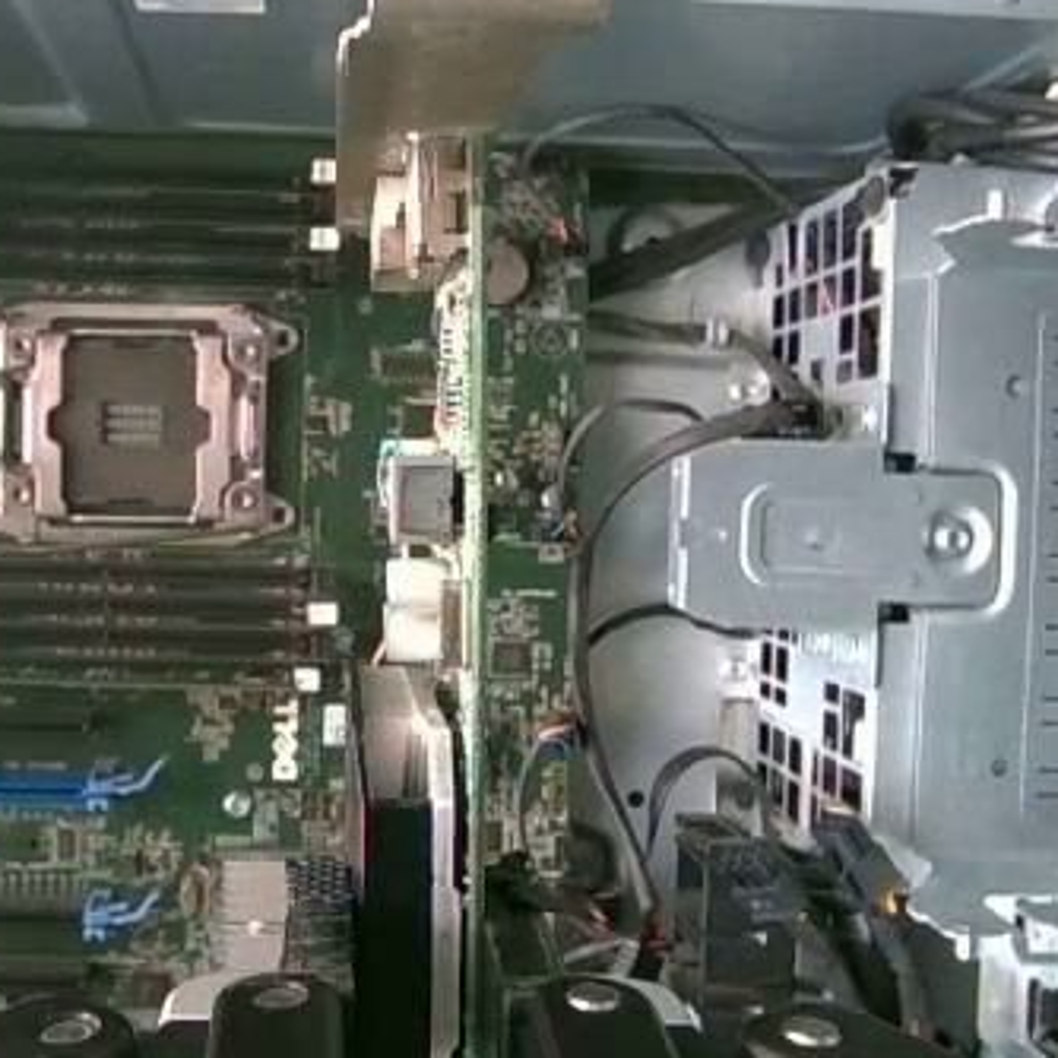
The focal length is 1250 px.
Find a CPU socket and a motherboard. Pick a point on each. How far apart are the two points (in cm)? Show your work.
CPU socket: at (131, 410), depth ≈ 39.2 cm
Motherboard: at (77, 476), depth ≈ 39.2 cm
Difference in the image plane ≈ 2.7 cm
Depth difference = 39.2 - 39.2 = 0.0 cm
Distance = sqrt(difference in the image plane^2 + depth difference^2) = sqrt(2.7^2 + 0.0^2) = 2.7 cm
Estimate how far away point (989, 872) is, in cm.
31.2
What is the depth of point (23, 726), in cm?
39.4
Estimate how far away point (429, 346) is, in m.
0.40
